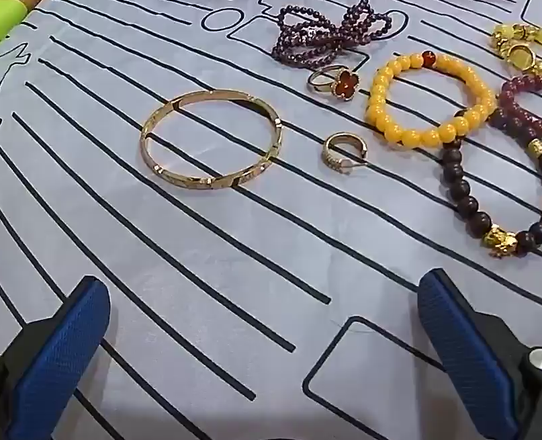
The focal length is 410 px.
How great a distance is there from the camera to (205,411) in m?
0.111

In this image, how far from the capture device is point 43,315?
12.9cm

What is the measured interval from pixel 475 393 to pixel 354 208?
0.081 m

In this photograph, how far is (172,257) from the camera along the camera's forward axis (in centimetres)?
14.1

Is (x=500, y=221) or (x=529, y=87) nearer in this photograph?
(x=500, y=221)

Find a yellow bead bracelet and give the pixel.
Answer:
(428,101)

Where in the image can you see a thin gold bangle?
(211, 148)

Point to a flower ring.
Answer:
[332,82]

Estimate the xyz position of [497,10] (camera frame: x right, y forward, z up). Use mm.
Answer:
(149, 213, 130)

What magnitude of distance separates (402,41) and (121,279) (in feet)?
0.591

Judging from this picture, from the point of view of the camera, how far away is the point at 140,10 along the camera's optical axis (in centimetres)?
24.1

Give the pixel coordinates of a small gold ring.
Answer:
(346, 151)

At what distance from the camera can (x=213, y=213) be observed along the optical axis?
0.492ft

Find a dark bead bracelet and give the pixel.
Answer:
(506, 193)

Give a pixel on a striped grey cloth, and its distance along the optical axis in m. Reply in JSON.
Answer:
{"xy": [193, 301], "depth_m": 0.131}

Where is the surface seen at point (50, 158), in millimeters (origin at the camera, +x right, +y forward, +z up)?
(-103, 172, 26)

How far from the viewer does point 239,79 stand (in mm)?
190

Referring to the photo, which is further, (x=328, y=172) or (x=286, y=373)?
(x=328, y=172)

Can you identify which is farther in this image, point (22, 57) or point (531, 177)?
point (22, 57)

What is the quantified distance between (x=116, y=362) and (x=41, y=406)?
0.046 meters

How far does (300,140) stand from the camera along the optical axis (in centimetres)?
16.6

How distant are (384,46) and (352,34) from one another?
0.019m

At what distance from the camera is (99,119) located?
18.3 centimetres
